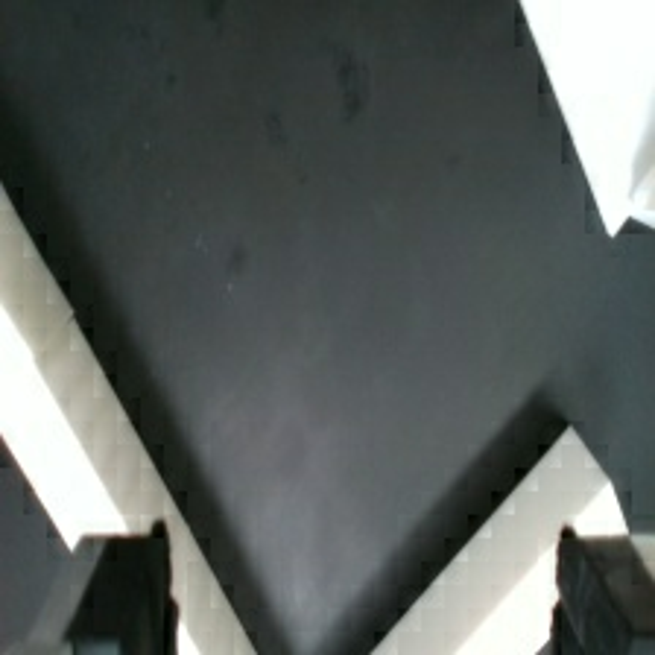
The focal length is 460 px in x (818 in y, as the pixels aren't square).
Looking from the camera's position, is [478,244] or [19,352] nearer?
[19,352]

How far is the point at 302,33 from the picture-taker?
0.575ft

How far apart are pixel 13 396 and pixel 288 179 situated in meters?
0.11

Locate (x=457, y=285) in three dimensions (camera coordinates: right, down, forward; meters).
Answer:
(0.053, -0.009, 0.195)

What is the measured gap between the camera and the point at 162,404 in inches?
7.75

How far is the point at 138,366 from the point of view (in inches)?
7.63

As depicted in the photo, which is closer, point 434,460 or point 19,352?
point 19,352

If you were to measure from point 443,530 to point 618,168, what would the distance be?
11.3 centimetres

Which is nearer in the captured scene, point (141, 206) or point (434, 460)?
point (141, 206)

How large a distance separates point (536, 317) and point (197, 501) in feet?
0.51

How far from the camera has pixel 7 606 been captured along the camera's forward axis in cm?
20.9

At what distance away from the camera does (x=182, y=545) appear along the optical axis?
19.9 centimetres

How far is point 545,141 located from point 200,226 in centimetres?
14.0

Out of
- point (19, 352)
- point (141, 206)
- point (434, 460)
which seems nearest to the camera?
point (19, 352)

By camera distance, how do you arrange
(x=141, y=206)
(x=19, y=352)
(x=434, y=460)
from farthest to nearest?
1. (x=434, y=460)
2. (x=141, y=206)
3. (x=19, y=352)

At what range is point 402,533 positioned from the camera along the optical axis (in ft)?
0.70

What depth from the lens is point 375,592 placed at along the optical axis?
0.22m

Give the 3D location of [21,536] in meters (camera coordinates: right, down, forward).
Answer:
(-0.136, 0.053, 0.203)

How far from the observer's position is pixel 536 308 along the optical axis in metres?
0.20

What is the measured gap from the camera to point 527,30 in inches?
7.06

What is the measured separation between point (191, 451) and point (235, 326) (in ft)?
0.12

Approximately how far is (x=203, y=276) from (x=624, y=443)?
191 millimetres

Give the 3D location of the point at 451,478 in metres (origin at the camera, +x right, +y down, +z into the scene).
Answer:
(0.054, 0.040, 0.209)
